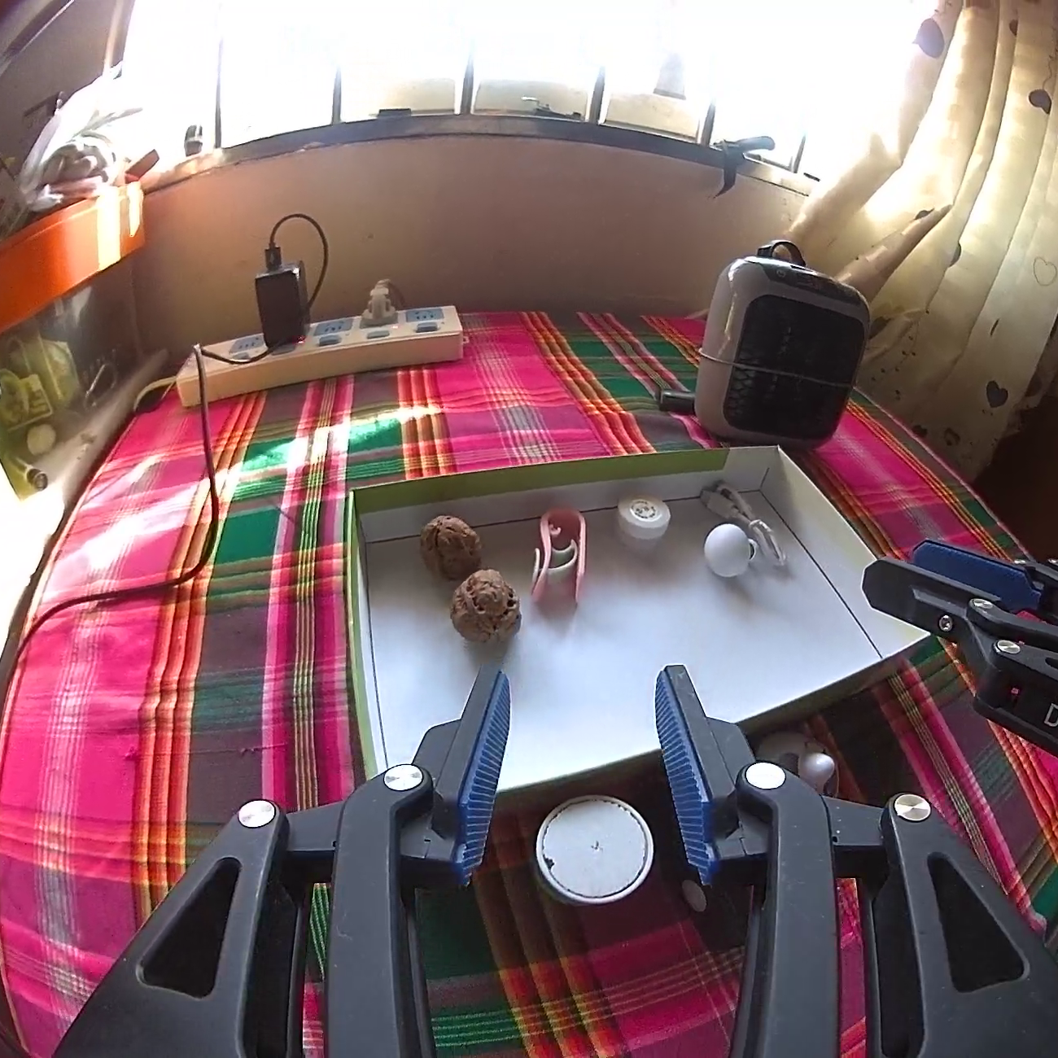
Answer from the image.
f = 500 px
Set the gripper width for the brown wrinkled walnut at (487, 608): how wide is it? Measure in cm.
roughly 2.7 cm
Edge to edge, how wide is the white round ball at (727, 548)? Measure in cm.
roughly 2.5 cm
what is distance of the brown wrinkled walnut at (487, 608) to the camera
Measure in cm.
18.9 cm, roughly.
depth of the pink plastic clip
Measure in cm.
The pink plastic clip sits about 22.9 cm away.
